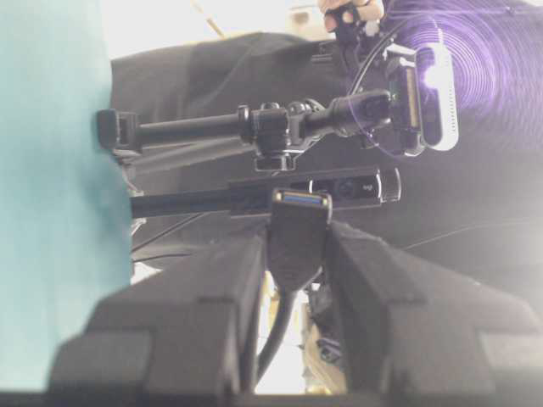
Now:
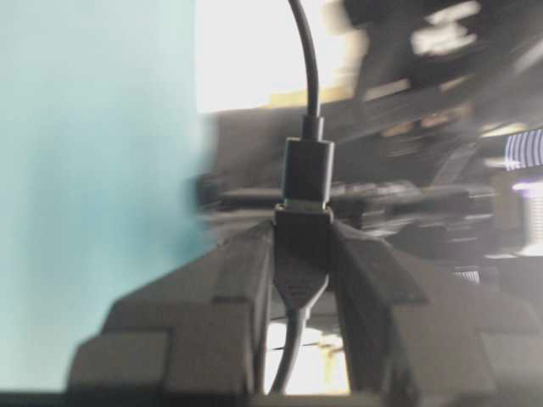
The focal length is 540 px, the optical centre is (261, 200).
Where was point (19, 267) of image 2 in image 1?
out of view
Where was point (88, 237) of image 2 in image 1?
out of view
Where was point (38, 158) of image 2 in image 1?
out of view
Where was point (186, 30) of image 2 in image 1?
out of view
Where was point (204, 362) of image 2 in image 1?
on the gripper
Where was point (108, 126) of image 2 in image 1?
out of view
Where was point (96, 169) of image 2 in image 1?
out of view
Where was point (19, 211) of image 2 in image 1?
out of view
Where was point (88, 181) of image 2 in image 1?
out of view
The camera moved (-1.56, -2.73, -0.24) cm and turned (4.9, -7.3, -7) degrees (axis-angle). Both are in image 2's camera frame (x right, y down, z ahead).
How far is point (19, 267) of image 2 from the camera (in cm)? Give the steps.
Same point in image 1: out of view, so can't triangulate
Depth by eye ~ 28.8 cm
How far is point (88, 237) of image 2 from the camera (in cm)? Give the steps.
Same point in image 1: out of view, so can't triangulate
Depth by eye ~ 34.7 cm
